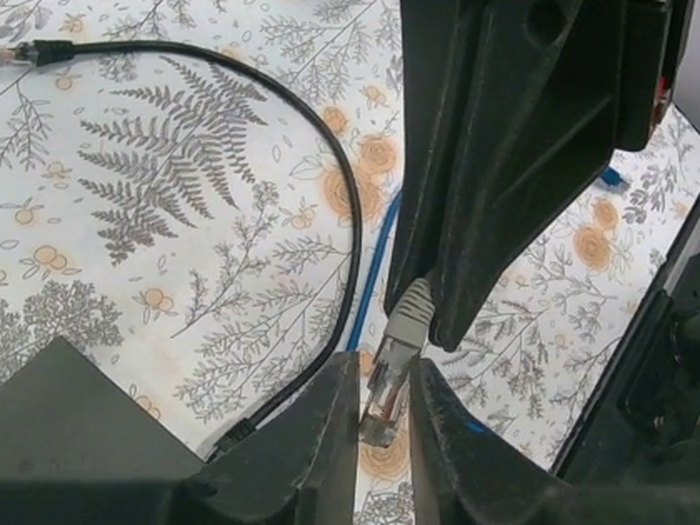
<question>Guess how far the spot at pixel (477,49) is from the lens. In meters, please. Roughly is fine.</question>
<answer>0.15 m</answer>
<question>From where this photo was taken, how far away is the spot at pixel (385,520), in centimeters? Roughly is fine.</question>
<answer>39 cm</answer>
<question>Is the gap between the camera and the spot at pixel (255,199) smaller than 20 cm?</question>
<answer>No</answer>
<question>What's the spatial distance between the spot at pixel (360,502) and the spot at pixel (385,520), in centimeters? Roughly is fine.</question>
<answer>2 cm</answer>
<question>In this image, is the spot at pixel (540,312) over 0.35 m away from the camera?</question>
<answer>Yes</answer>
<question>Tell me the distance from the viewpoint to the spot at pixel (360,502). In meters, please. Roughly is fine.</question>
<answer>0.38 m</answer>
